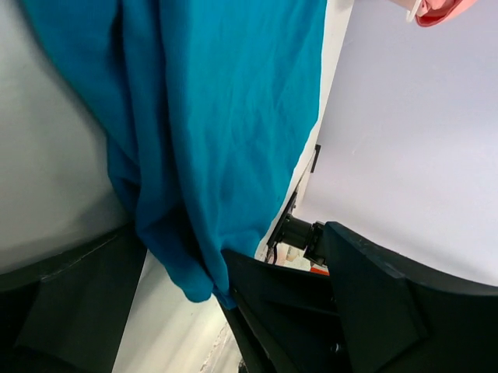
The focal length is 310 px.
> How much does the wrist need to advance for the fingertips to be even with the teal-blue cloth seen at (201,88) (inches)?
The teal-blue cloth seen at (201,88) is 0.9 inches ahead.
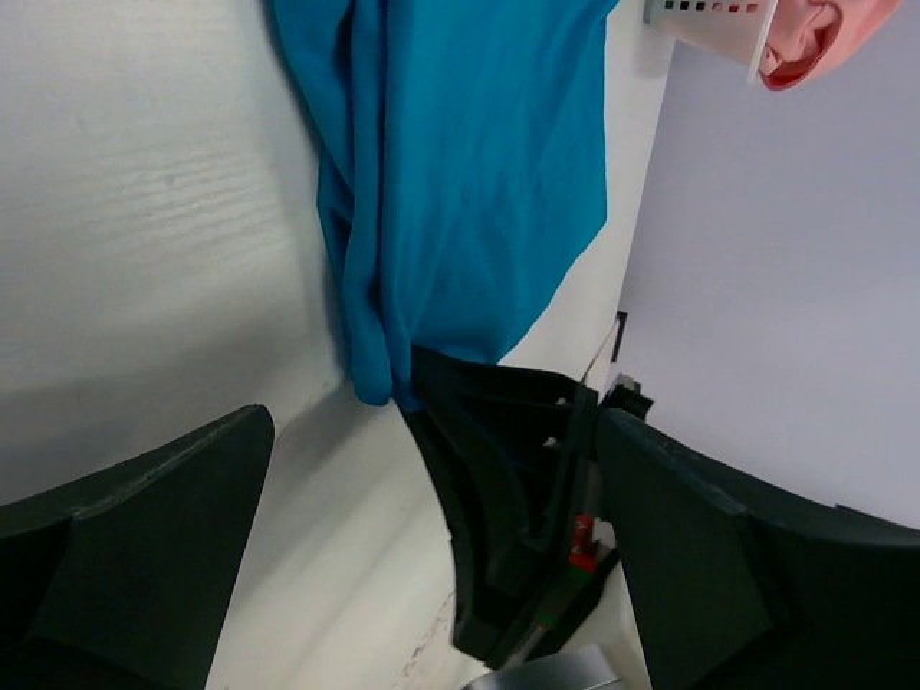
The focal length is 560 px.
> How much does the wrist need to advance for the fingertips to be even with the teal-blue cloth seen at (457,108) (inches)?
The teal-blue cloth seen at (457,108) is 4.5 inches ahead.
